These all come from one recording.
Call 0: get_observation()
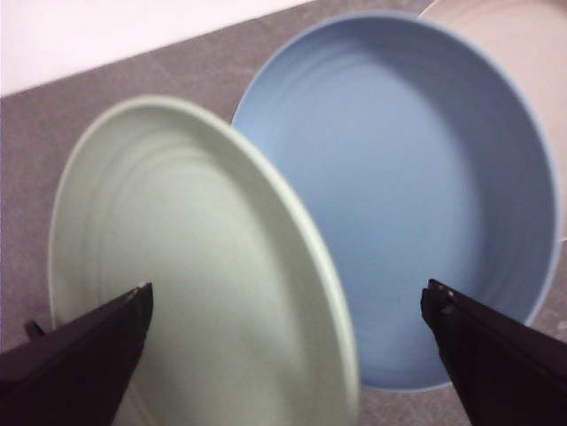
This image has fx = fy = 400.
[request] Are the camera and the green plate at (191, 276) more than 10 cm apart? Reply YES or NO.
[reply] YES.
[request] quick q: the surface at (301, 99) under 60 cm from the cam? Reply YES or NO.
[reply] YES.
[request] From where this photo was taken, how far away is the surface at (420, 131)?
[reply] ~20.5 cm.
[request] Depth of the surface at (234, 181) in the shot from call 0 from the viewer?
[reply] ~16.6 cm.
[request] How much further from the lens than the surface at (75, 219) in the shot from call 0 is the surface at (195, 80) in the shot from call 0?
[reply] ~21.8 cm.
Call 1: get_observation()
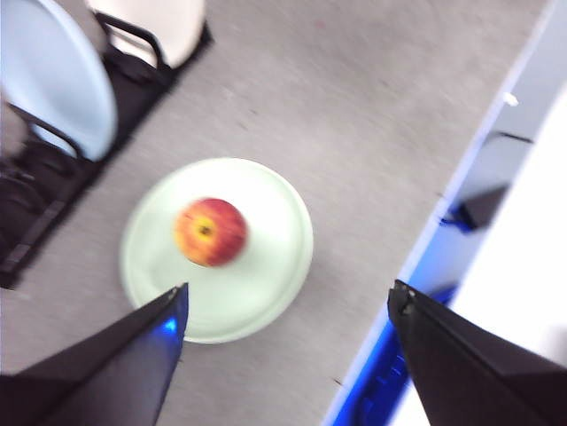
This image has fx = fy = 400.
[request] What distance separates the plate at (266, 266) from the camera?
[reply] ~43.0 cm.
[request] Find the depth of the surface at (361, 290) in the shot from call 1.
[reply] ~41.1 cm.
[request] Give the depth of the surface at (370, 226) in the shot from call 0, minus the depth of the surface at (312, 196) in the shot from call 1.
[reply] -22.1 cm.
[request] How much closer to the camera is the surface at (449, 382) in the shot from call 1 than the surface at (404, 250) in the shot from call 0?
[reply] 12.7 cm.
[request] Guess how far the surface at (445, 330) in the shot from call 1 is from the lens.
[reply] ~9.6 cm.
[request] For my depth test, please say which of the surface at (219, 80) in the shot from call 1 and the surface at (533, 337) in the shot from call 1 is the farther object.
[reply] The surface at (219, 80) in the shot from call 1.
